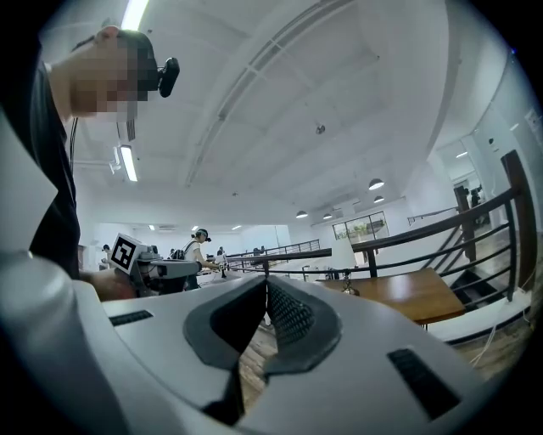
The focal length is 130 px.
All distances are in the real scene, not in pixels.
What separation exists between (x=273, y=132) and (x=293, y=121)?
1.734 feet

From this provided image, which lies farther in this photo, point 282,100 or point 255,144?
point 255,144

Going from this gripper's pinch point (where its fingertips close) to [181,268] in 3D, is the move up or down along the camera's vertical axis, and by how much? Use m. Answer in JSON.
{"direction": "down", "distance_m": 0.055}

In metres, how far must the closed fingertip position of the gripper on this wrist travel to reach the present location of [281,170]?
4.608

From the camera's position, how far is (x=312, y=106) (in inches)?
87.11

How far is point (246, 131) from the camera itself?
265.6 cm

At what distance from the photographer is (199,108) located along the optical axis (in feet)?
5.613

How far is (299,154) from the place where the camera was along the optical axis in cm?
370.2

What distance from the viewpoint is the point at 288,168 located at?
4.340 metres

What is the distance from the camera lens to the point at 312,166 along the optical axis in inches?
172.04

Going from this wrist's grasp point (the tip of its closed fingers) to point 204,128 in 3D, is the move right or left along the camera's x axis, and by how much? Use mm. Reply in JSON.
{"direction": "left", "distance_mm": 1314}

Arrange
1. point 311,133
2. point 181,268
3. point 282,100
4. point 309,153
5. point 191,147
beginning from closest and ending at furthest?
point 181,268, point 282,100, point 191,147, point 311,133, point 309,153

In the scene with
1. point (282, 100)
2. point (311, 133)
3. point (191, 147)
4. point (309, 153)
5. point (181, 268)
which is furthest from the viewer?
point (309, 153)

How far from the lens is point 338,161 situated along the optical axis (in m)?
4.134

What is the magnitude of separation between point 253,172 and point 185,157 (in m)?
2.209

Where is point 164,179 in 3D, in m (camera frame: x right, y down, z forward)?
(-3.331, -1.115, 3.232)

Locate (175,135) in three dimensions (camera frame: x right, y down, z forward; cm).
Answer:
(-204.3, -170.2, 208.6)

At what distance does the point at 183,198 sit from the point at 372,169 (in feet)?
24.542

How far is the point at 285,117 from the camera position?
2460 mm

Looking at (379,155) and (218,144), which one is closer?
(218,144)

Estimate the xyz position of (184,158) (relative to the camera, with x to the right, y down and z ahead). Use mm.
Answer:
(-2196, -1445, 2731)

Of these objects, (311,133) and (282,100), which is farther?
(311,133)

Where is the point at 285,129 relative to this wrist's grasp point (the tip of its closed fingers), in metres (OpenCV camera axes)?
(0.354, -2.154, 2.679)

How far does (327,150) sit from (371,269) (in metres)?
3.818

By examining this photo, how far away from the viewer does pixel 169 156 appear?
8.365 feet

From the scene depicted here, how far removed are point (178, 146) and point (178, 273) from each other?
3373 mm

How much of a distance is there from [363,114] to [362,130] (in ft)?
1.934
